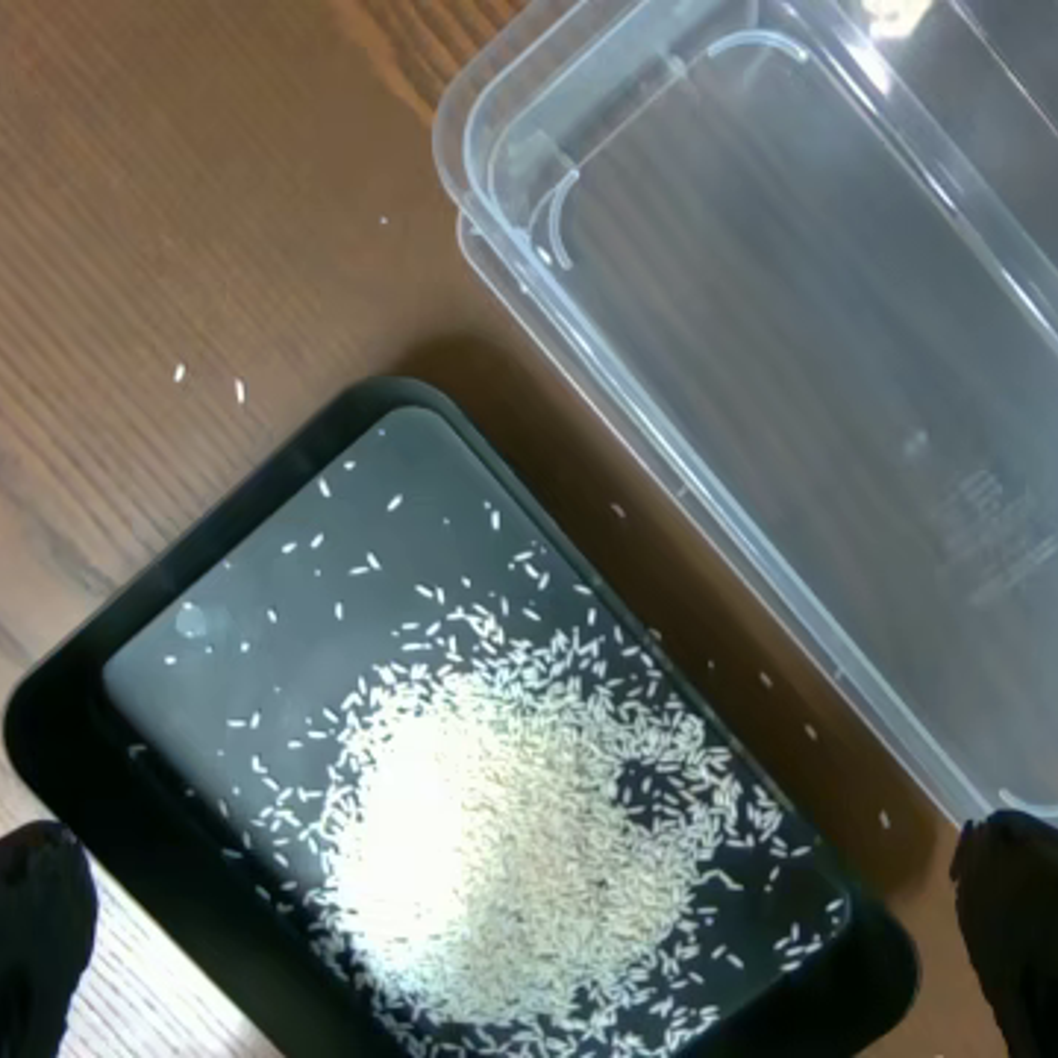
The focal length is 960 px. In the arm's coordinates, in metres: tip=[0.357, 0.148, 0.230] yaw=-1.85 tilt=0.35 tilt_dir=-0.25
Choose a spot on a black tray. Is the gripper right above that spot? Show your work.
Black tray: at (119, 774)
Where the gripper would land: (517, 552)
Gap right in the picture: about -0.143 m
Gap up in the picture: about -0.084 m
Picture right, in the arm's axes = (cos(yaw), sin(yaw)) = (cos(-1.85), sin(-1.85)) = (-0.276, -0.961)
Picture up, in the arm's axes = (-sin(yaw), cos(yaw)) = (0.961, -0.276)
Move = gap right * picture right + gap up * picture up = -0.143 * (-0.276, -0.961) + (-0.084) * (0.961, -0.276) = (-0.041, 0.161) m
Target = tip + move = (0.357, 0.148) + (-0.041, 0.161) = (0.316, 0.309) m
Distance to move = sqrt((-0.041)^2 + 0.161^2) = 0.166 m
Lined up (within 0.02 m)? 0.166 >= 0.02, so no
